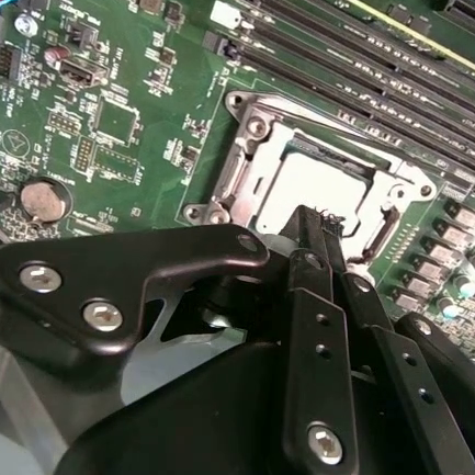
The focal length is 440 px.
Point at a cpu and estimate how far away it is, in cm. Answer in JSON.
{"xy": [309, 183], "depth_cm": 19.2}
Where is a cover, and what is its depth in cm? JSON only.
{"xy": [247, 150], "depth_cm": 19.0}
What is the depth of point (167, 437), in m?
0.062
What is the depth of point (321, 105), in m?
0.182
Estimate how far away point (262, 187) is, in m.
0.194
